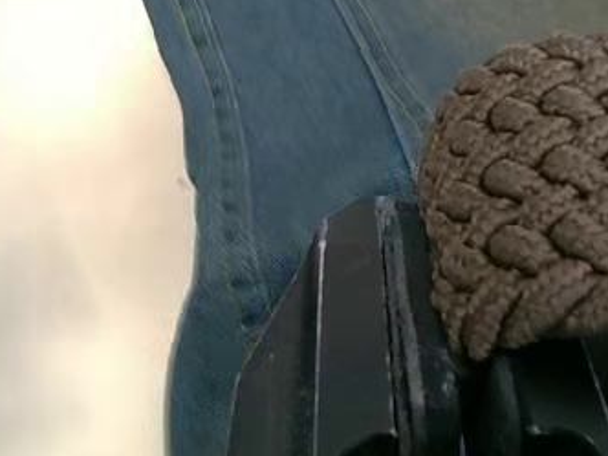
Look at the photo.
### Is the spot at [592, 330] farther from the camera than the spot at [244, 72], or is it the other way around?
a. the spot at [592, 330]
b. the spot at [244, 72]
b

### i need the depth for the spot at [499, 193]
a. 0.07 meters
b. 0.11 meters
a

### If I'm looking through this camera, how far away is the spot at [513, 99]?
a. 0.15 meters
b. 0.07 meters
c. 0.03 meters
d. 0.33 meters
b

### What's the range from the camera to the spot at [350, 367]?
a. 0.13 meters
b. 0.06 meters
b

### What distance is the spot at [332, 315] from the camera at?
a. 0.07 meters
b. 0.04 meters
a

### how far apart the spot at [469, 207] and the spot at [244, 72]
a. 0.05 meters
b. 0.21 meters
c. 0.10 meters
b

